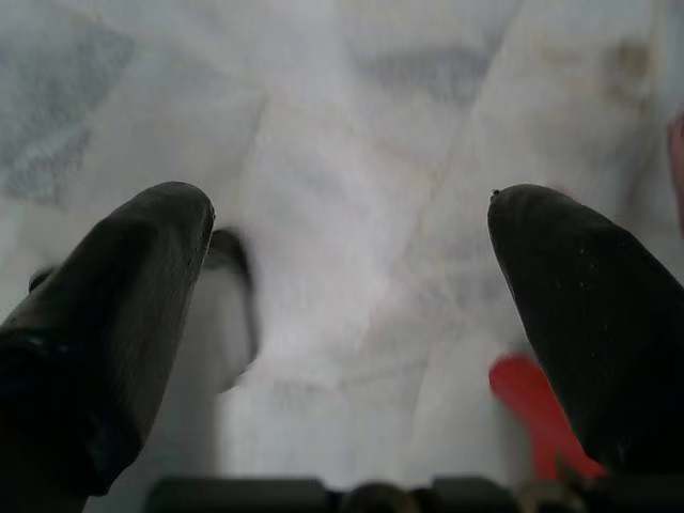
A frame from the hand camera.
[request] Where along the depth axis is the spot at [639, 59], counting from the camera?
[reply] About 792 millimetres.
[request] Where along the depth axis is the spot at [479, 371], counting from the camera?
[reply] About 728 millimetres.
[request] Where along the depth axis is the spot at [541, 322], counting from the camera?
[reply] About 81 millimetres.
